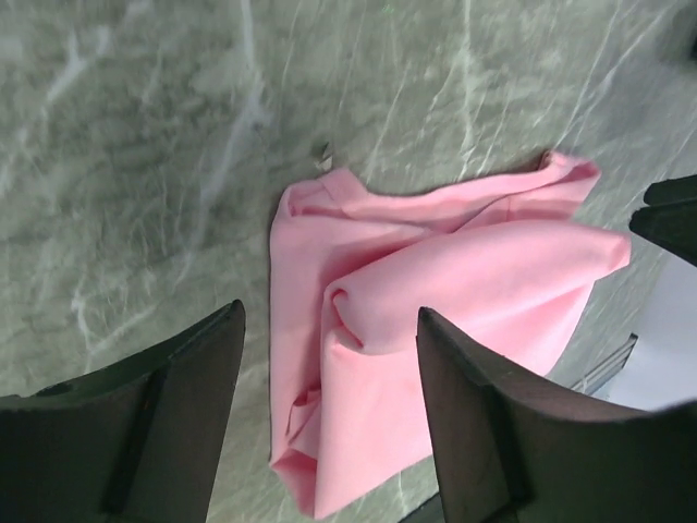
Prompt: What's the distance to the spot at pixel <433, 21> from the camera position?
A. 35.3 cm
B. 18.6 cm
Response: B

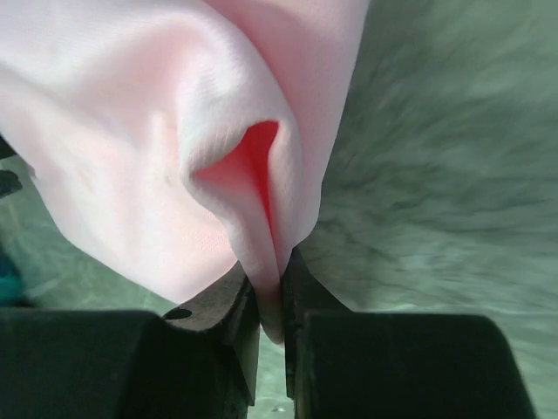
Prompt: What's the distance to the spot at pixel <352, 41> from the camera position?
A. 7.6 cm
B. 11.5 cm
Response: B

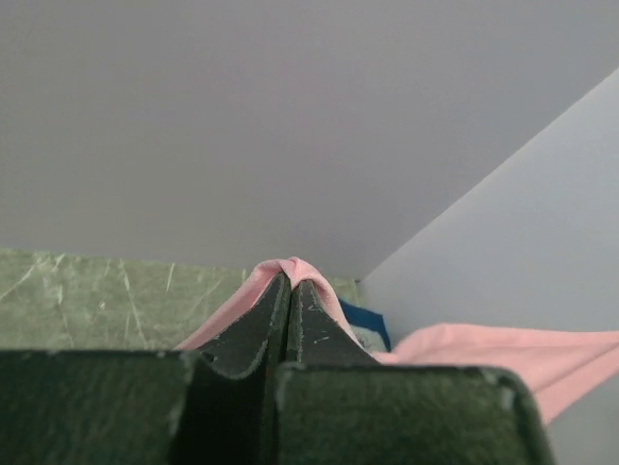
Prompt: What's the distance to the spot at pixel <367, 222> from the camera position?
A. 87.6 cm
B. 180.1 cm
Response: A

